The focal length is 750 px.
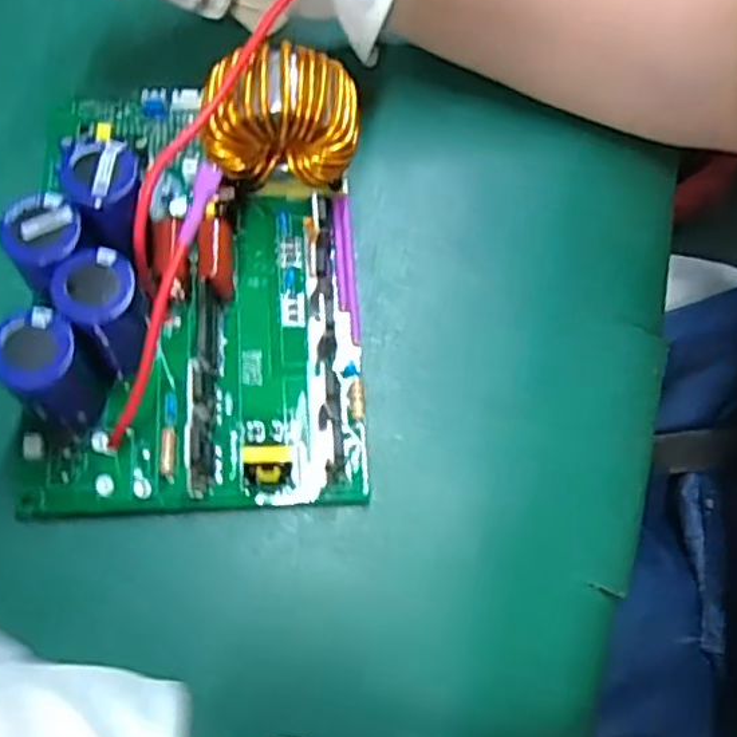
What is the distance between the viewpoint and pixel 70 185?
0.277m

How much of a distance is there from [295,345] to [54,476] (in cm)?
11.1

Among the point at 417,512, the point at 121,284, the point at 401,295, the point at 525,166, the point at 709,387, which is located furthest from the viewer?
the point at 709,387

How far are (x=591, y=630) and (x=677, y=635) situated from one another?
0.364 feet

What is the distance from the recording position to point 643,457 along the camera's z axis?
329 mm

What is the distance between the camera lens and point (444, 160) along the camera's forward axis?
14.69 inches

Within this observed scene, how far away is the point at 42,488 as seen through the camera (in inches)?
11.13

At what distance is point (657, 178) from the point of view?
39.3 cm

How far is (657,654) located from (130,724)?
29.1cm

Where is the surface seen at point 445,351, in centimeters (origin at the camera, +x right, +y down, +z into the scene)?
(3.4, -0.7, 33.7)

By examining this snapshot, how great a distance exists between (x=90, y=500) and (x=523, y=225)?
234 millimetres

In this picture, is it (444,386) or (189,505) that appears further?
(444,386)

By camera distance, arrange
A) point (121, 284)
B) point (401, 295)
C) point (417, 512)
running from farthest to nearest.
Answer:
point (401, 295)
point (417, 512)
point (121, 284)

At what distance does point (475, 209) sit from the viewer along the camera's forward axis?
36.8 cm

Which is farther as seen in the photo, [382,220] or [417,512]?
[382,220]

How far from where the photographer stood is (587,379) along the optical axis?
1.124 feet

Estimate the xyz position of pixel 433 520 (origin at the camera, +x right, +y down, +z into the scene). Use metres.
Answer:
(0.026, 0.062, 0.301)

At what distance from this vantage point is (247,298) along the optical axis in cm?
32.7

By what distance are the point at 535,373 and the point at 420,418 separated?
0.196 ft

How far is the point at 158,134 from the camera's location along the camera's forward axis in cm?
35.4

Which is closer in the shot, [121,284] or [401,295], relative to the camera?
[121,284]

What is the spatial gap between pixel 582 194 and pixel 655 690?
0.250 metres

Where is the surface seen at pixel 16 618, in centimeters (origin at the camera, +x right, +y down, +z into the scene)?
(-12.8, 9.1, 26.3)
